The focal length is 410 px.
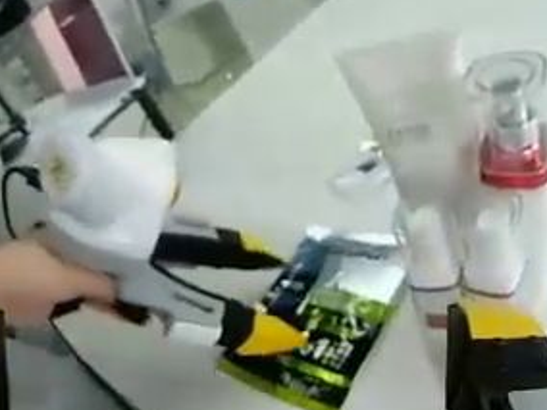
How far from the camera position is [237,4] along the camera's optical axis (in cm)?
276.2

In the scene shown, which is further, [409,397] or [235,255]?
[235,255]

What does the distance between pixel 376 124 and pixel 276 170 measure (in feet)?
1.055

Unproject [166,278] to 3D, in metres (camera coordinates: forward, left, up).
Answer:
(0.245, 0.065, -0.047)

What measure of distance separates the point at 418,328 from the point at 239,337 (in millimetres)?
122

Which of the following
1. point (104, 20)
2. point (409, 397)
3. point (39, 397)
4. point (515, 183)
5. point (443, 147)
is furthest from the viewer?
point (104, 20)

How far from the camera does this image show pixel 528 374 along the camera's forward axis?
71 millimetres

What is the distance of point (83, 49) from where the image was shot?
71.5 centimetres

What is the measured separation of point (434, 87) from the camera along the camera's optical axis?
0.172 m

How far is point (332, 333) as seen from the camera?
0.958ft

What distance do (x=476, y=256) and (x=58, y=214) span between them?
207 mm

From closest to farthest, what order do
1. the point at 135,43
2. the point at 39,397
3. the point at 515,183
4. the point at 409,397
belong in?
1. the point at 515,183
2. the point at 409,397
3. the point at 39,397
4. the point at 135,43

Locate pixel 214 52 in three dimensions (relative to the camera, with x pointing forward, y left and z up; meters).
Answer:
(3.534, 0.529, 1.391)

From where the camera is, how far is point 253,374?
29.4 centimetres

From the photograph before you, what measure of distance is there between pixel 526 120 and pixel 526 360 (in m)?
0.114

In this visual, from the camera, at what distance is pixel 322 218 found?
40.6cm

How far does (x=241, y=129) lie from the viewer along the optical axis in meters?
0.665

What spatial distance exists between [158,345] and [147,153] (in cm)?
22.2

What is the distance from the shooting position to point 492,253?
0.159m

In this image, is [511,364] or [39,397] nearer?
[511,364]

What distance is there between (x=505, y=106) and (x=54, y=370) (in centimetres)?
46.9

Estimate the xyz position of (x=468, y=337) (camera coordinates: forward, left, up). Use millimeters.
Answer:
(88, -48, -34)
